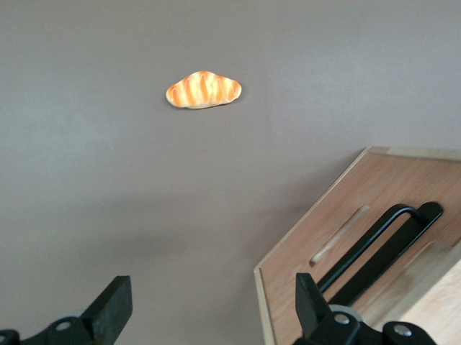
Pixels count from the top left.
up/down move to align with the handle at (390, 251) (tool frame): 5cm down.
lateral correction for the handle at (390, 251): Right.
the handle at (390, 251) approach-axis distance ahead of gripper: 13cm.
